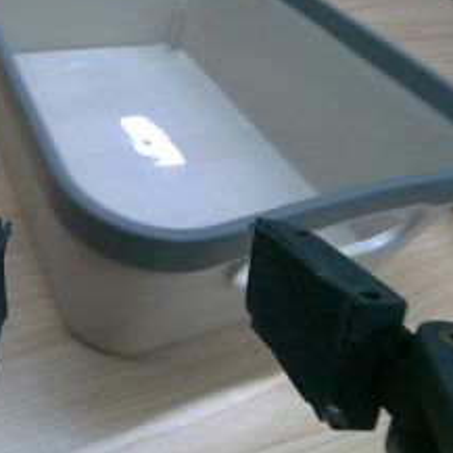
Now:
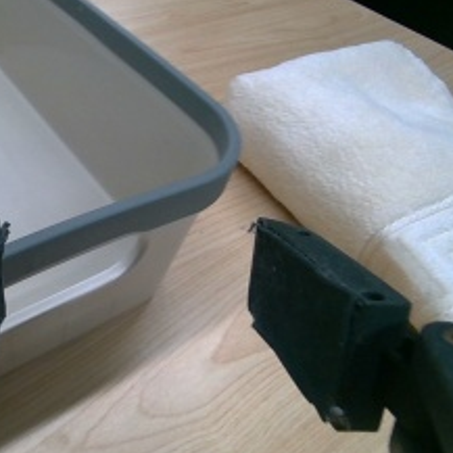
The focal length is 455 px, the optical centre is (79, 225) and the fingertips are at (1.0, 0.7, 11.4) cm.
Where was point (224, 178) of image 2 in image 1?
out of view
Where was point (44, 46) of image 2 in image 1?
[262, 43]
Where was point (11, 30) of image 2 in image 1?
[220, 27]
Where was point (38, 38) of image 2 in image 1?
[256, 35]
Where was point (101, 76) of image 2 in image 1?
[331, 73]
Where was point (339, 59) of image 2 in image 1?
out of view
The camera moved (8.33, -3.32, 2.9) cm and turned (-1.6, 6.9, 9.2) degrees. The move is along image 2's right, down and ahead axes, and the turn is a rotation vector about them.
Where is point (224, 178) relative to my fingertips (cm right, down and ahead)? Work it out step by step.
Same point in image 1: out of view, so can't triangulate
Depth by eye ≈ 15.4 cm
Right of the camera = (x − centre x) × depth / focal length = (224 − 79) × 15.4 / 455 = 4.9 cm
Down from the camera = (y − centre y) × depth / focal length = (178 − 225) × 15.4 / 455 = -1.6 cm
Offset = (right, down, depth) − fingertips = (4.9, -1.6, 15.4) − (1.0, 0.7, 11.4) = (3.9, -2.3, 4.0) cm
Would closing now pinch that exact spot? no
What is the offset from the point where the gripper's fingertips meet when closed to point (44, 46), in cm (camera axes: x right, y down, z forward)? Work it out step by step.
Same point in image 1: (262, 43)
Lens distortion: small
Without the rotation = (262, 43) rotated by (1.6, -6.9, -9.2) degrees = (172, 13)
Disparity in x = 172 − 44 = 128 px
Pixels from centre = 172 − 79 = 93 px
Depth = (focal length × move right − pixels from centre × move ahead) / disparity = (455 × 8.33 − 93 × 2.9) / 128 = (3790.15 − 269.7) / 128 = 3520.45 / 128 = 27.5 cm
Right of the camera = (x − centre x) × depth / focal length = (44 − 79) × 27.5 / 455 = -2.1 cm
Down from the camera = (y − centre y) × depth / focal length = (46 − 225) × 27.5 / 455 = -10.8 cm
Offset = (right, down, depth) − fingertips = (-2.1, -10.8, 27.5) − (1.0, 0.7, 11.4) = (-3.1, -11.5, 16.1) cm
Would closing now pinch that exact spot? no
